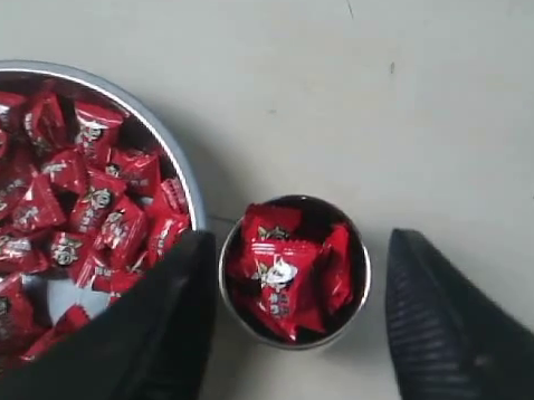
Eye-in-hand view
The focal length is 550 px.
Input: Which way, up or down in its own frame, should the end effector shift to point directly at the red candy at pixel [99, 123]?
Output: Down
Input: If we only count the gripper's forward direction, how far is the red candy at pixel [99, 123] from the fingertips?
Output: 19.8 cm
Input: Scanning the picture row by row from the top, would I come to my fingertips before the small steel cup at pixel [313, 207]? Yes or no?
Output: No
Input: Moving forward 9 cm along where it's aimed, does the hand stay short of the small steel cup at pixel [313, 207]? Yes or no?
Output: Yes
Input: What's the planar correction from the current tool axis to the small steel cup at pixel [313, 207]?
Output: Right by 0.5 cm and down by 5.2 cm
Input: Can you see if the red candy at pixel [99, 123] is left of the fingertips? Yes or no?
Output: Yes
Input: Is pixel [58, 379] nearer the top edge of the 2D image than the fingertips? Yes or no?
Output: No
